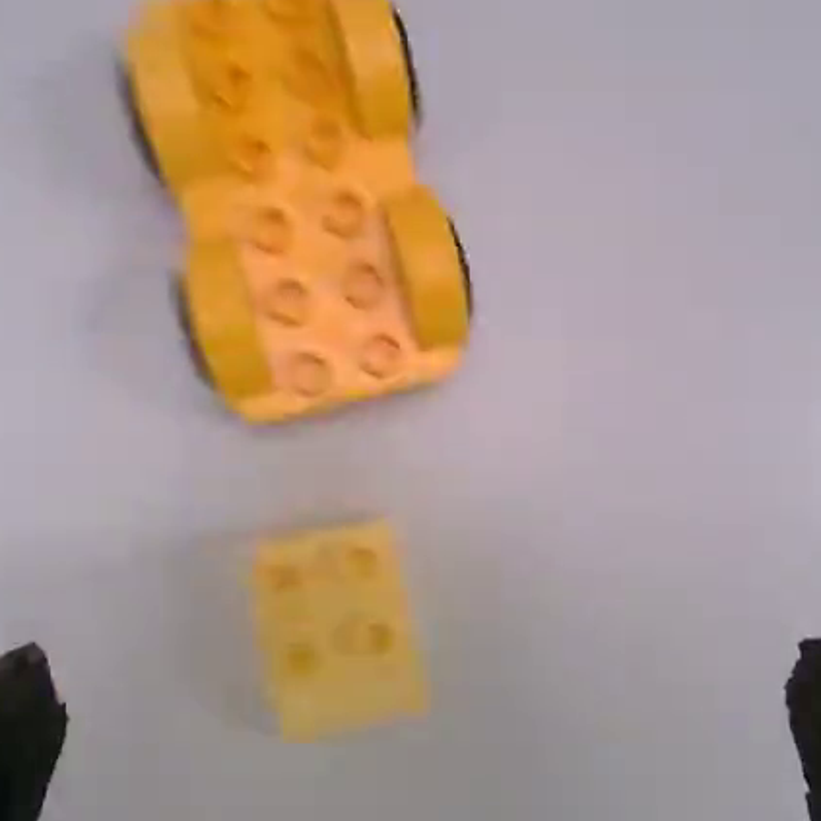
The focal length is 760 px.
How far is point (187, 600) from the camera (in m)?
0.177
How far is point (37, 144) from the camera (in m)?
0.178
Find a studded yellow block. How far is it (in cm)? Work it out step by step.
Location: (336, 635)
Edge pixels: (311, 530), (356, 729)
Apparent size = √((356 − 311)² + (729 − 530)²) = 204 px
Actual size ≈ 4.6 cm
Depth = focal length × actual size / apparent size = 760 × 4.6 / 204 = 17.1 cm
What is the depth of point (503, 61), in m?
0.192
